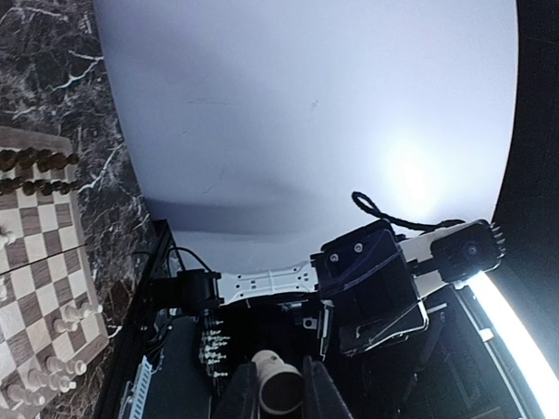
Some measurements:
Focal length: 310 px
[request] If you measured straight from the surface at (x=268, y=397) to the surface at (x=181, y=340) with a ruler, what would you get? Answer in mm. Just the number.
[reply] 711
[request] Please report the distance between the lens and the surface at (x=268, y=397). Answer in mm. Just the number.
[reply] 70
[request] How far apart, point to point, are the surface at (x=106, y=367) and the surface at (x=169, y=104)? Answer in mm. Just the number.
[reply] 510
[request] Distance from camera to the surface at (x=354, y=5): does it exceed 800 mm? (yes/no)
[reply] No
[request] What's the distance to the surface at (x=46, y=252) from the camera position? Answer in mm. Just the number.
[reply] 276
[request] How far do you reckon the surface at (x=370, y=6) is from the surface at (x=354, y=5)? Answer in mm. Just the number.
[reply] 35
